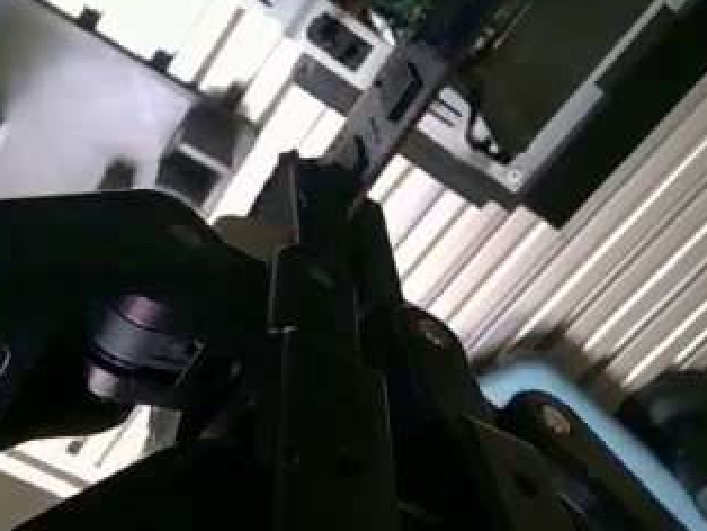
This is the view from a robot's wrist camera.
What's the camera's distance to pixel <696, 178>?
(A) 49.4 centimetres
(B) 22.7 centimetres
(C) 107.3 centimetres
A
How far does pixel <248, 122> lie from the point of view of this shot?
(A) 9.9 centimetres
(B) 21.2 centimetres
(C) 45.4 centimetres
C
Is pixel <77, 138> less than 60 centimetres out from the lens?
(A) Yes
(B) No
A
Work out how far pixel <77, 138> is from pixel <248, 122>.
(A) 8.7 centimetres
(B) 2.1 centimetres
(C) 4.3 centimetres
A
What's the length of the vector from pixel <462, 55> to pixel <79, 498>?
(A) 10.0 centimetres
(B) 5.7 centimetres
(C) 3.3 centimetres
(D) 17.5 centimetres
A
Give me the range from the camera to pixel <183, 390>.
(A) 15.3 centimetres
(B) 21.8 centimetres
(C) 7.5 centimetres
(D) 10.7 centimetres
D
